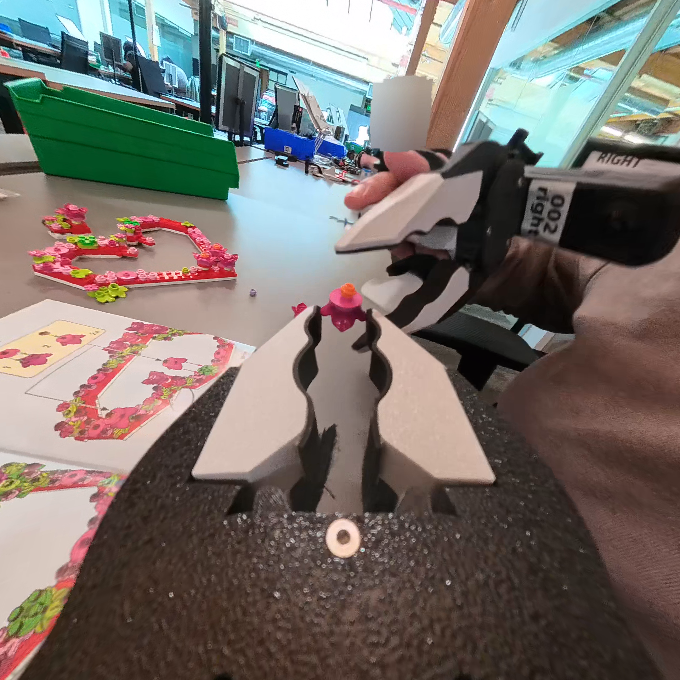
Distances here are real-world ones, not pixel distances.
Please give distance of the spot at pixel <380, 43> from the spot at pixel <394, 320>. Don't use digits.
six thousand nine hundred millimetres
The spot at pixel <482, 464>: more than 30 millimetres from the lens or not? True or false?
true
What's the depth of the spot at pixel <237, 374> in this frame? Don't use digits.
ninety-one millimetres
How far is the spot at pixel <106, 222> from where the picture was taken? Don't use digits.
three hundred sixty-three millimetres
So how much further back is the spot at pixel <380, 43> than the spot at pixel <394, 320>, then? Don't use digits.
four thousand six hundred seventy-nine millimetres
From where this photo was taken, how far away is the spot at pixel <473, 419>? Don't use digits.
seventy-seven millimetres
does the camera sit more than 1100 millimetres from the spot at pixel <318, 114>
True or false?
true
